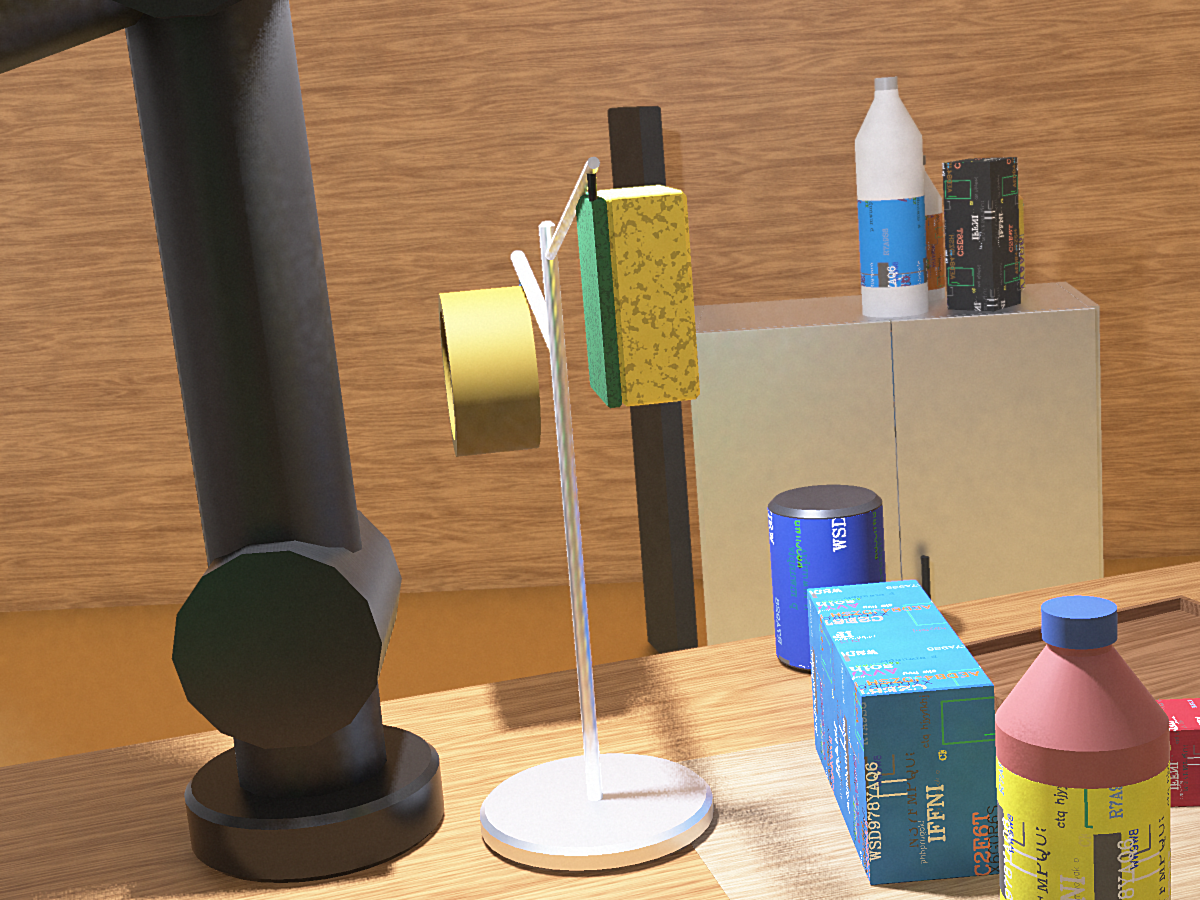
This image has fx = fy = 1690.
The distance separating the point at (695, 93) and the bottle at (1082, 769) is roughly 10 feet.
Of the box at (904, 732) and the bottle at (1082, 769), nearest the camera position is the bottle.
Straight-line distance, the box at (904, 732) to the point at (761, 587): 5 feet.
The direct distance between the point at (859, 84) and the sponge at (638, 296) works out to 9 feet.
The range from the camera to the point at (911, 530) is 7 feet.
